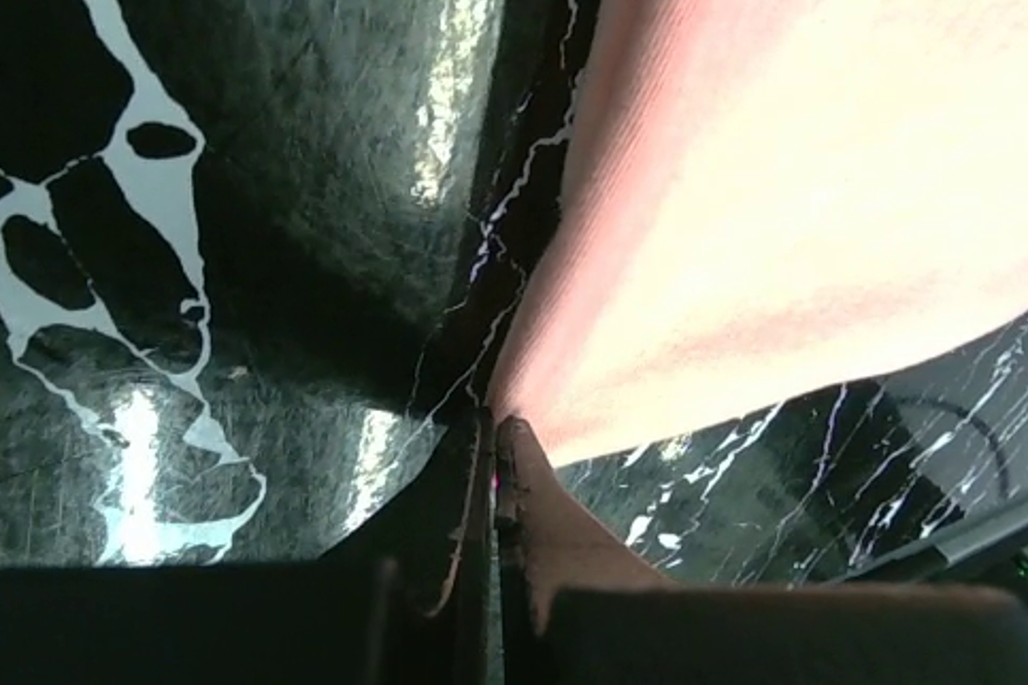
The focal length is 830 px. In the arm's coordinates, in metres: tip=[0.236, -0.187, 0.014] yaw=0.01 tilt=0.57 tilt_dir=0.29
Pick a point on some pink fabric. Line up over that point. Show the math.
Pink fabric: at (884, 88)
Where the gripper would land: (494, 435)
Offset right in the image ~ 0.074 m
Offset up in the image ~ 0.052 m
Image right, in the arm's axes = (cos(yaw), sin(yaw)) = (cos(0.01), sin(0.01)) = (1.000, 0.010)
Image up, in the arm's axes = (-sin(yaw), cos(yaw)) = (-0.010, 1.000)
Move = offset right * image right + offset up * image up = 0.074 * (1.000, 0.010) + 0.052 * (-0.010, 1.000) = (0.073, 0.053) m
Target = tip + move = (0.236, -0.187) + (0.073, 0.053) = (0.309, -0.134) m
Length of the move = sqrt(0.073**2 + 0.053**2) = 0.090 m
Lined up to begin with (within 0.02 m)? 0.090 >= 0.02, so no
